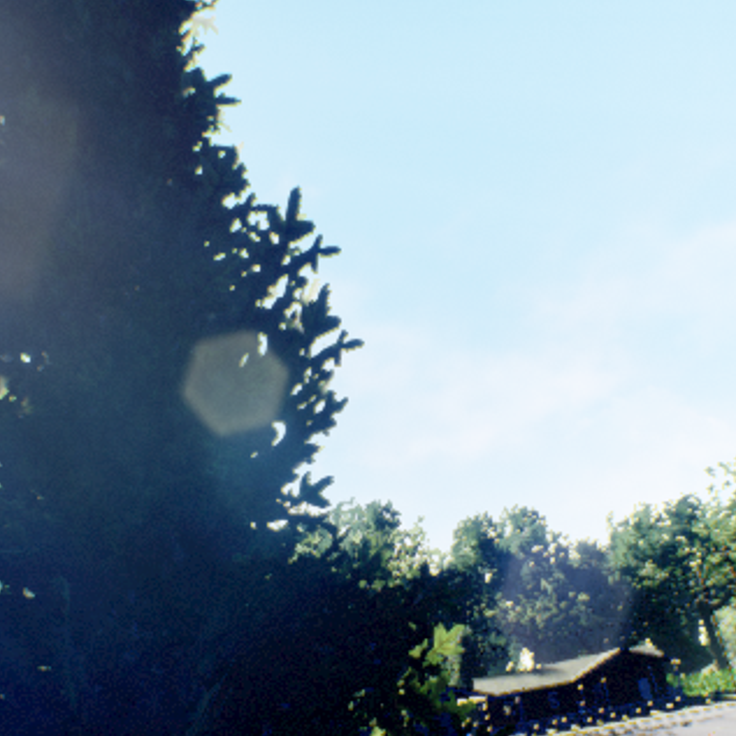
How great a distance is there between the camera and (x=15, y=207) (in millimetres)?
7545

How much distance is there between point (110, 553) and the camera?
657 cm

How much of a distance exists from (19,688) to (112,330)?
316 cm

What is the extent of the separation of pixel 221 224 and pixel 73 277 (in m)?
2.10

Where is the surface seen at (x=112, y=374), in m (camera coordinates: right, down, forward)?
(-2.05, 0.10, 6.00)

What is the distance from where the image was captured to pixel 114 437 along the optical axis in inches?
247

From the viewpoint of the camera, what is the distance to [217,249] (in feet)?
27.5

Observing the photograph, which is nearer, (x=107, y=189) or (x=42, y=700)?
(x=42, y=700)

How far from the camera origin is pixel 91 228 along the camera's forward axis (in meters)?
6.99

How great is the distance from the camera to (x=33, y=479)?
6656mm

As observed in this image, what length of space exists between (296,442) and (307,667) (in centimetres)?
306

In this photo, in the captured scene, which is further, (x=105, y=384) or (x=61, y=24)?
(x=61, y=24)

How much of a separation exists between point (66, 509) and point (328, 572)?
2860 mm

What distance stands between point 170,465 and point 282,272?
2957 millimetres

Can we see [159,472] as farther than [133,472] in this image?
Yes

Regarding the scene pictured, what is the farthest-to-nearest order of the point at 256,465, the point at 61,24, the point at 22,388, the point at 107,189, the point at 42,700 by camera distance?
the point at 107,189
the point at 61,24
the point at 256,465
the point at 22,388
the point at 42,700

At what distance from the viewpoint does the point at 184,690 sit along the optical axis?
595cm

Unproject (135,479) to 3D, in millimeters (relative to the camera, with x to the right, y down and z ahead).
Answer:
(-2058, 1023, 6486)

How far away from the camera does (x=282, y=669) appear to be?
6.23 meters

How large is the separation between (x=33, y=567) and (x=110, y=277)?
2.70 metres

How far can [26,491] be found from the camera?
6618 mm

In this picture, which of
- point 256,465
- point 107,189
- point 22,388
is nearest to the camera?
point 22,388

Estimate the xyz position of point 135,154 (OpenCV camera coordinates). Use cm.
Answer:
(-276, -243, 931)
